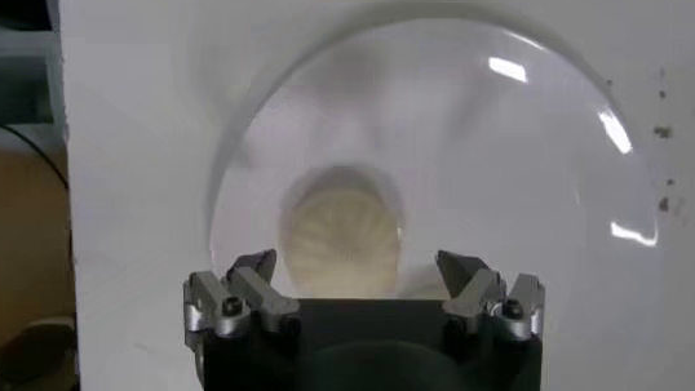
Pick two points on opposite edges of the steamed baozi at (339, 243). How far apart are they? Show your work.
True span ≈ 8.1 cm
Edges: (283, 243), (399, 243)
Span in pixels = 399 - 283 = 116 px
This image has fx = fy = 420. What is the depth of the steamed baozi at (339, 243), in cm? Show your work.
Distance from the camera = focal length × true span / span in pixels = 420 × 8.1 / 116 = 29.3 cm
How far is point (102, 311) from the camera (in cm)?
29.9
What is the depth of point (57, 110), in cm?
79.1
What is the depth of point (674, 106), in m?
0.326
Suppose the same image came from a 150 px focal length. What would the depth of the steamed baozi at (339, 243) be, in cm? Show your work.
Distance from the camera = focal length × true span / span in pixels = 150 × 8.1 / 116 = 10.5 cm
